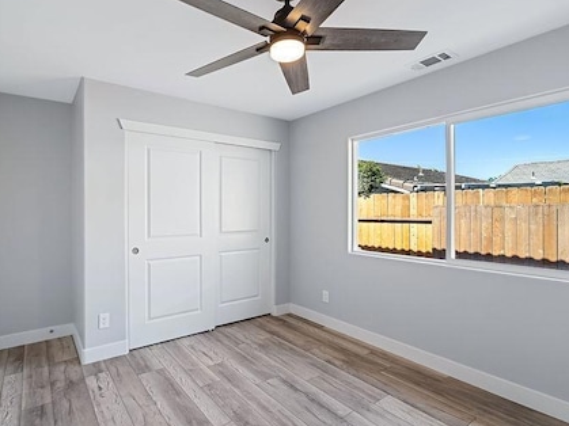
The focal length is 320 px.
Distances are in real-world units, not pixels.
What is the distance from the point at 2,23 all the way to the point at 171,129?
1505 mm

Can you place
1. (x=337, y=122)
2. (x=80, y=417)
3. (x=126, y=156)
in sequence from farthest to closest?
(x=337, y=122)
(x=126, y=156)
(x=80, y=417)

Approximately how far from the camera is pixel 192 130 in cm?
322

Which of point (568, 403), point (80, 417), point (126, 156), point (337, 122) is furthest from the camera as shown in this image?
point (337, 122)

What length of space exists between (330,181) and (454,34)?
1.73m

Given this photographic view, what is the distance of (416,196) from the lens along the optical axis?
325 cm

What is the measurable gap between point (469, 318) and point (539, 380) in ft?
1.68

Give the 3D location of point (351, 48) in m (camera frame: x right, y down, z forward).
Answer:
(0.31, -0.84, 1.74)

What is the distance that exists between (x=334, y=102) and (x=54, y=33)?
2629mm

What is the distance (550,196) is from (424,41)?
4.49ft

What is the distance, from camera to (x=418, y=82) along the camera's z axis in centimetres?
307

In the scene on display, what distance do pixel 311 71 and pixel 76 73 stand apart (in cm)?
196

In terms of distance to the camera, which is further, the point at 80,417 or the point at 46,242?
the point at 46,242

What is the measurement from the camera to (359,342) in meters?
3.35

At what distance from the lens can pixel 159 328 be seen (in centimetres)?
300

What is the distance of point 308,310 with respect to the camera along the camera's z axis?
3.95 metres

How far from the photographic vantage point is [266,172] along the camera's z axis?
13.2ft

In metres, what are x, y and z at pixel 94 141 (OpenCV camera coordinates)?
(-1.68, -0.63, 2.55)

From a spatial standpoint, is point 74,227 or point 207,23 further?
point 74,227

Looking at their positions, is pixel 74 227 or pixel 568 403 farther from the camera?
pixel 74 227

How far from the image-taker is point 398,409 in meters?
2.28

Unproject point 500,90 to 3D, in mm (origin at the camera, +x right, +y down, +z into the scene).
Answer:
(1500, -878, 2644)

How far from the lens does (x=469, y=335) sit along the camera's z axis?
2.73 metres
